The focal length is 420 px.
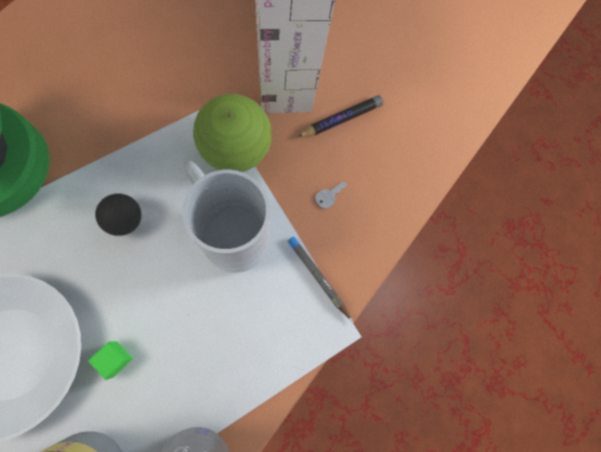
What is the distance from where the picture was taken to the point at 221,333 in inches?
16.40

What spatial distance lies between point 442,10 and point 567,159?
1.028 meters

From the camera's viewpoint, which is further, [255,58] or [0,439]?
[255,58]

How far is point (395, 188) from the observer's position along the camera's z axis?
1.553ft

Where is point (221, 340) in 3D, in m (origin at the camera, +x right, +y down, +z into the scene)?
(-0.079, 0.114, 0.415)

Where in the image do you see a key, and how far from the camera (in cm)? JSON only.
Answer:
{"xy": [328, 196], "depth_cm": 46.1}

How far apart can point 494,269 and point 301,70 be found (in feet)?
3.345

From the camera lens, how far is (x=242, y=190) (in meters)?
0.378

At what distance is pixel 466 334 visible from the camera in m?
1.157

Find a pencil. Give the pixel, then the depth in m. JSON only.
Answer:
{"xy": [318, 276], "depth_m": 0.430}

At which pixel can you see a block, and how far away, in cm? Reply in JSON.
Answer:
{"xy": [110, 360], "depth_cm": 38.0}

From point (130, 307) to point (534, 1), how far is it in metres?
0.630

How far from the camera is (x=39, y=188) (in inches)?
17.03

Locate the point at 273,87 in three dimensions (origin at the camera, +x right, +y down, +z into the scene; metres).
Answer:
(-0.029, -0.143, 0.434)

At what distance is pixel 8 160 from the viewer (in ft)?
1.335

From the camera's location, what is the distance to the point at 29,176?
1.347 feet

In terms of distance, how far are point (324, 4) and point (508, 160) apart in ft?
3.815

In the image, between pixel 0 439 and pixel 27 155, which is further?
pixel 27 155

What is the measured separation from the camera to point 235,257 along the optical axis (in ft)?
1.136

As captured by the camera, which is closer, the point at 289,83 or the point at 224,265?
the point at 224,265

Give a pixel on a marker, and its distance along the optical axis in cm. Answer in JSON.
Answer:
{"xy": [343, 116], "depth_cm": 47.6}
